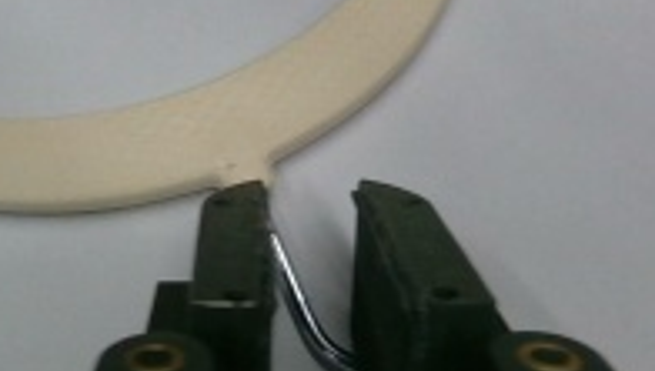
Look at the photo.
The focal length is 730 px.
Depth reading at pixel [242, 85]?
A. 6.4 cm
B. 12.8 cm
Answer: B
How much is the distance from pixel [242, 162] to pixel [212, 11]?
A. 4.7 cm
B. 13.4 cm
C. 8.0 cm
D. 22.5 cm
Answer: A
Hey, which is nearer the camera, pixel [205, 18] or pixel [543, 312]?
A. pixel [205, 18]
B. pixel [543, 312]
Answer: B
